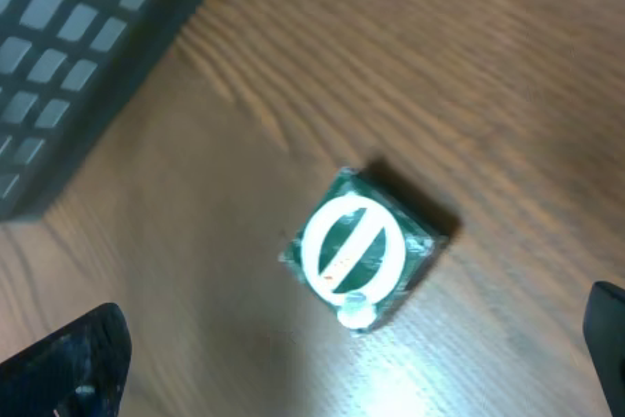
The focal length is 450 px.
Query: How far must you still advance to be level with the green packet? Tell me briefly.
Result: That'd be 113 millimeters.
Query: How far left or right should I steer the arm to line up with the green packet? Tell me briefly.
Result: For the green packet: 8 millimeters right.
